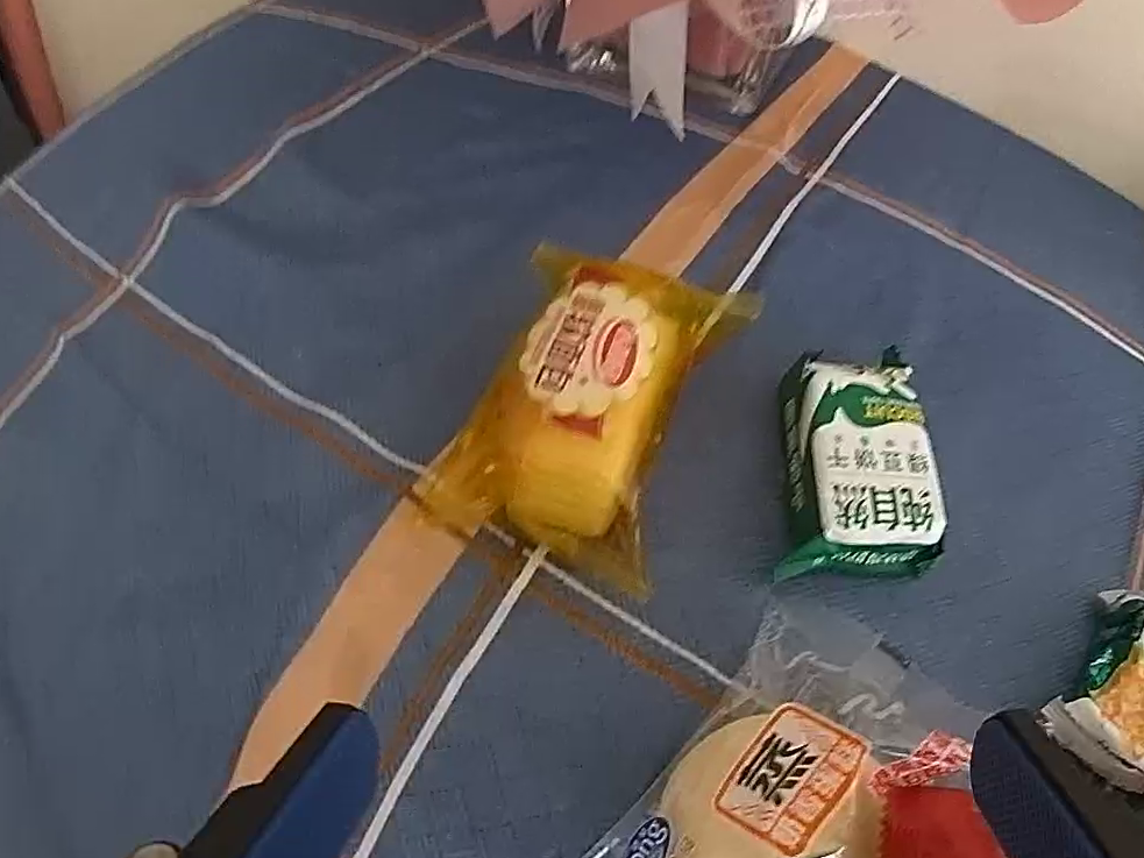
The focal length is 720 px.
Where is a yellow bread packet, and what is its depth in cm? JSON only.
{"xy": [562, 434], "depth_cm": 17.7}
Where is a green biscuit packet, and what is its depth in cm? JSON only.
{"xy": [866, 508], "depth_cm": 20.0}
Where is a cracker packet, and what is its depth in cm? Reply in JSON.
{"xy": [1137, 718], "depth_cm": 17.5}
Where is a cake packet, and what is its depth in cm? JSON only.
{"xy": [815, 855], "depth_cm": 13.1}
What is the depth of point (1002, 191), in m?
0.33
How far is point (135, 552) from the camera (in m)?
0.18
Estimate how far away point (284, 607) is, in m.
0.19
